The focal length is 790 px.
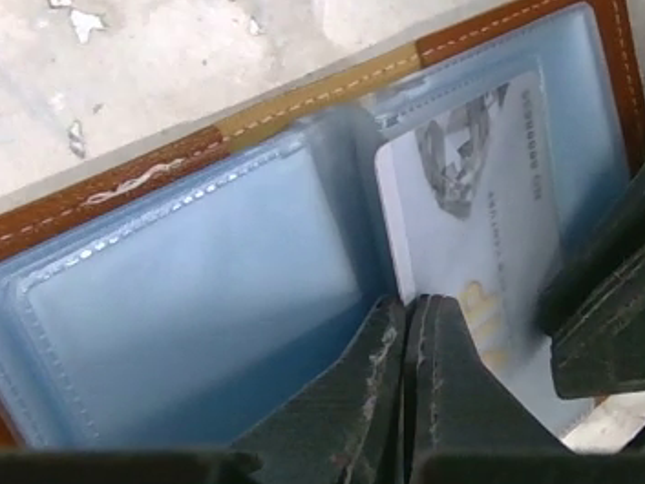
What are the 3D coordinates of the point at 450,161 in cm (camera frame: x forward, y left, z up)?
(15.0, -2.5, 1.5)

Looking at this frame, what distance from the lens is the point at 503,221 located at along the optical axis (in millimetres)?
162

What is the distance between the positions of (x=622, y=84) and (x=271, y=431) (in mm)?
139

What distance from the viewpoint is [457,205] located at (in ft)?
0.502

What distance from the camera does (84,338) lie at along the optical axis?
0.127 meters

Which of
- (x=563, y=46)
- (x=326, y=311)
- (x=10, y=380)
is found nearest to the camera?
(x=10, y=380)

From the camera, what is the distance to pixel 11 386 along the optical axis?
0.411 ft

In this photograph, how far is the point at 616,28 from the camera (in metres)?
0.182

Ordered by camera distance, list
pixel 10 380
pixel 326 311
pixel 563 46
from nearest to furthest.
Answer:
pixel 10 380 → pixel 326 311 → pixel 563 46

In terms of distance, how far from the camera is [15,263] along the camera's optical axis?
12.4cm

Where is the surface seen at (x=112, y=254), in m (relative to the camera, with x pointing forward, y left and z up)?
(0.127, 0.031, -0.002)

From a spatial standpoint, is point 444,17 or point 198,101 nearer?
point 198,101

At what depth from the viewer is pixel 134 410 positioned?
131 millimetres

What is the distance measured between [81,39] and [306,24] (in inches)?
1.55

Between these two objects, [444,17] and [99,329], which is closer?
[99,329]

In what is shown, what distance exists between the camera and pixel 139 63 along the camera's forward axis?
0.445ft

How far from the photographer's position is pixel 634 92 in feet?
0.615

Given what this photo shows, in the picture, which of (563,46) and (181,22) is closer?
(181,22)

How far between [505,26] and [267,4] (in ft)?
0.176

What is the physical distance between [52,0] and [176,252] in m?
0.043

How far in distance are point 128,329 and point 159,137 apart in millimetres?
33

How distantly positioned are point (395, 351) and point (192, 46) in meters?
0.064

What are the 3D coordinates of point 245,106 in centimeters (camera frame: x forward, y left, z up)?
(14.5, 1.3, 2.4)
